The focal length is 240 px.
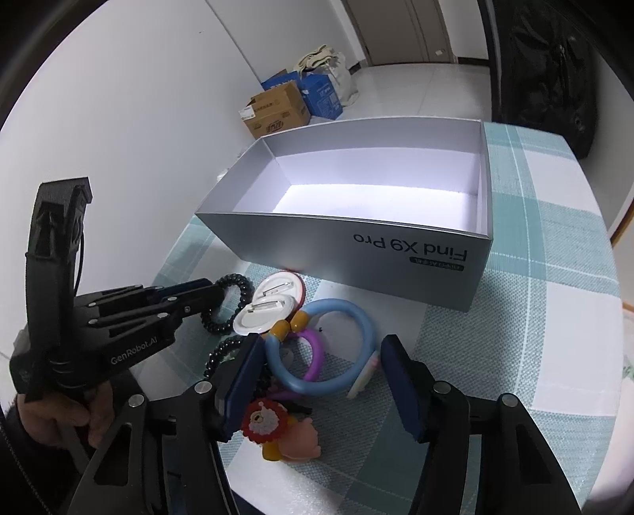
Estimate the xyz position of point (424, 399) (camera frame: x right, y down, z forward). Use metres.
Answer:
(0.033, 0.041, 0.068)

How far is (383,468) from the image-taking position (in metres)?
0.088

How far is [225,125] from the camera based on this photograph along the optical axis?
91.7 centimetres

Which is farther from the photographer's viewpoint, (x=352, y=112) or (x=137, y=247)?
(x=352, y=112)

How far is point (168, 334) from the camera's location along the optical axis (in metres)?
0.114

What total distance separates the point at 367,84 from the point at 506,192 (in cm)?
187.0

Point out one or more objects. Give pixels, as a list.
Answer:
- glossy blue plastic ring [337, 344]

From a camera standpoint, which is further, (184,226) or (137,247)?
(184,226)

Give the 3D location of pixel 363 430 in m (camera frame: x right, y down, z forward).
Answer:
(0.020, 0.077, 0.103)

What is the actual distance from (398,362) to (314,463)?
0.074 metres

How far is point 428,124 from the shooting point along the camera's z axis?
0.121m

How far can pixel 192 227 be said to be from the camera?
0.269 metres

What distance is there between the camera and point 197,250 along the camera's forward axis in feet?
0.780

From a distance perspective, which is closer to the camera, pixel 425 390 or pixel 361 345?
pixel 425 390

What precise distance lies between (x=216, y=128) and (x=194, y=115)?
0.441 ft

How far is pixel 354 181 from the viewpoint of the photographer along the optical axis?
193mm

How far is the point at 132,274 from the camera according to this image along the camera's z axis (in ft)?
2.448

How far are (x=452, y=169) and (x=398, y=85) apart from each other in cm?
169.6
